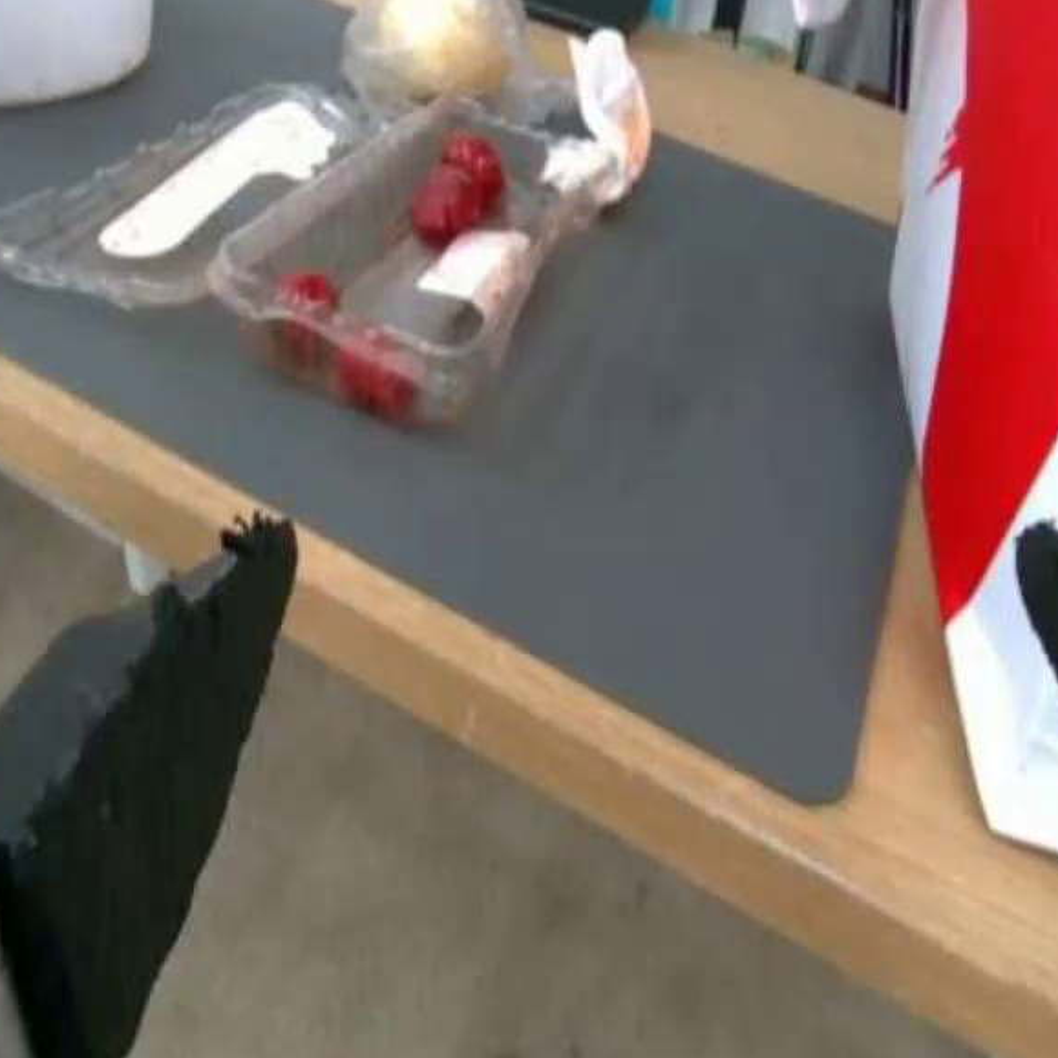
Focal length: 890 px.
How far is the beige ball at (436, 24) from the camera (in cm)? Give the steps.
Physical span ≈ 10.7 cm
Opposite edges: (345, 32), (527, 18)
Span in the image = sqrt((527 - 345)^2 + (32 - 18)^2) = 183 px
Distance from the camera = focal length * physical span / span in the image = 890 * 10.7 / 183 = 52.0 cm
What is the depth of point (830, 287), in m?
0.49
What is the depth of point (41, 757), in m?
0.07
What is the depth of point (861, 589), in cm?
31.6
